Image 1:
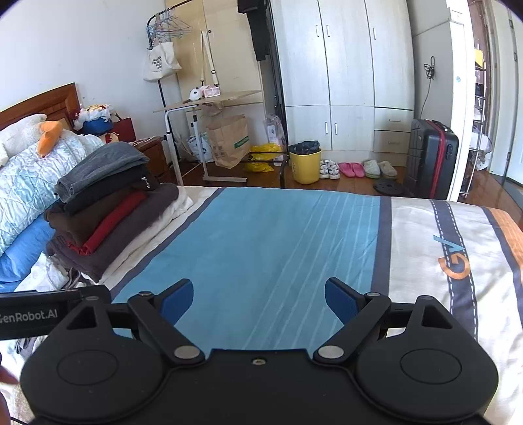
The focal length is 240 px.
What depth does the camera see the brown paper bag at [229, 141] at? Looks like 1.59 metres.
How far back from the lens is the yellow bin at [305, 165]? About 1.55 metres.
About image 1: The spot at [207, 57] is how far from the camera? Roughly 1.65 metres from the viewpoint.
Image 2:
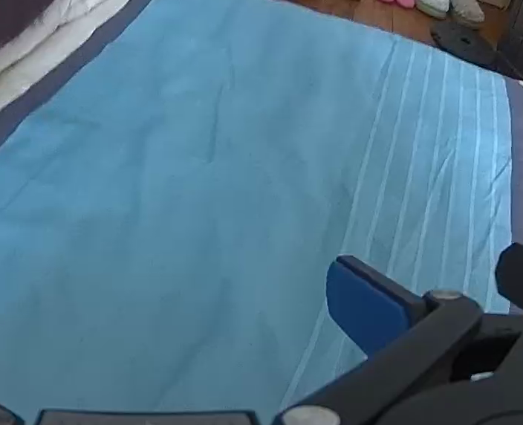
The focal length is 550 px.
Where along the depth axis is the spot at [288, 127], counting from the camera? The depth is 0.53 metres.
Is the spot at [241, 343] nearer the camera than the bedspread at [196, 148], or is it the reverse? That would be the spot at [241, 343].
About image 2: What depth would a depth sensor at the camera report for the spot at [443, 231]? I'd estimate 0.48 metres.
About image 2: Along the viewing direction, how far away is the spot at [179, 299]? About 0.39 metres.
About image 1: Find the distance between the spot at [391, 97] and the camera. I'd estimate 1.44 metres.
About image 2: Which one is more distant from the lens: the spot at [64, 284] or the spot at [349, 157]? I'd go with the spot at [349, 157].
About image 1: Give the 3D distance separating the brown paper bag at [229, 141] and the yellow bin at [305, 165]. About 0.54 metres.
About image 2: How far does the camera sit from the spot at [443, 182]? Approximately 0.53 metres.
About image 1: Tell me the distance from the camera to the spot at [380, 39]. It's about 1.19 metres away.
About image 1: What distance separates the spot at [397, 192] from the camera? Looks like 1.39 metres.
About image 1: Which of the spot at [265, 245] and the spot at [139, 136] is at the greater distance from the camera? It's the spot at [139, 136].
